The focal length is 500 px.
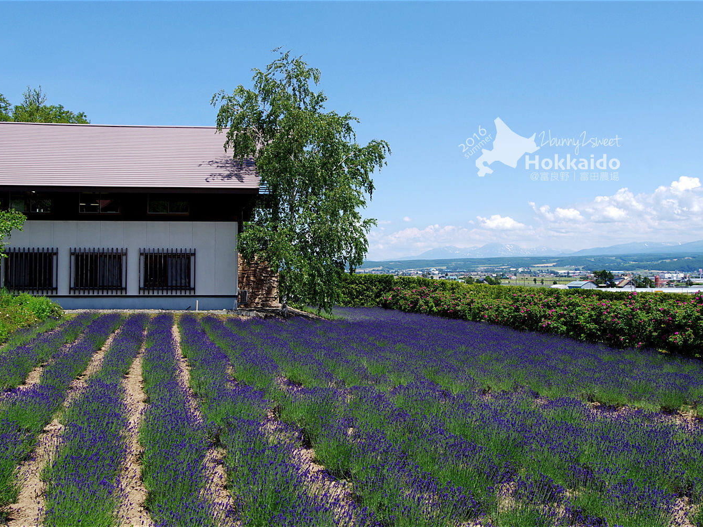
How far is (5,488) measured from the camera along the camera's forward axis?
320 cm

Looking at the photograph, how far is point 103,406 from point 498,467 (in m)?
3.47

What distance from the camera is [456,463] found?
3490mm

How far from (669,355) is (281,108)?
11401 millimetres

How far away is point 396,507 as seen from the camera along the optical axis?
2.96 m

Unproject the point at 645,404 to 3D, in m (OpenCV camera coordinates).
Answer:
(3.39, 1.64, 5.81)

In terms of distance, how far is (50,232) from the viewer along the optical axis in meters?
14.8

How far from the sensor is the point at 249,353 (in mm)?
7657

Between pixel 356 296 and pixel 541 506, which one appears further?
pixel 356 296

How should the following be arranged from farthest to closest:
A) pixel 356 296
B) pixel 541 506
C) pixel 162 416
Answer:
1. pixel 356 296
2. pixel 162 416
3. pixel 541 506

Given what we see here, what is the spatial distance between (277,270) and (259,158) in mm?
3583

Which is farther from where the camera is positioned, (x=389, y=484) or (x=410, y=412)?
(x=410, y=412)

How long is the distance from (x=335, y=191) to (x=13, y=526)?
11.5m

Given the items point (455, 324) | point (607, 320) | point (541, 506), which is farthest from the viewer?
point (455, 324)

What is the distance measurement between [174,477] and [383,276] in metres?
19.1

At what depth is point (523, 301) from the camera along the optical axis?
42.9 ft

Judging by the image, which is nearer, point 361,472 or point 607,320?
point 361,472

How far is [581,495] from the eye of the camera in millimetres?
3314

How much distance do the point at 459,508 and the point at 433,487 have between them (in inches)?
8.4

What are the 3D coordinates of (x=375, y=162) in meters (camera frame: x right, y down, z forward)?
(0.74, -3.12, 15.36)

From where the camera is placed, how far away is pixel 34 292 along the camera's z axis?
1465 cm

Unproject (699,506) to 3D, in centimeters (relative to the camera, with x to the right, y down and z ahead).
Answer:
(234, 164, 338)

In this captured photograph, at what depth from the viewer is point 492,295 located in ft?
52.3
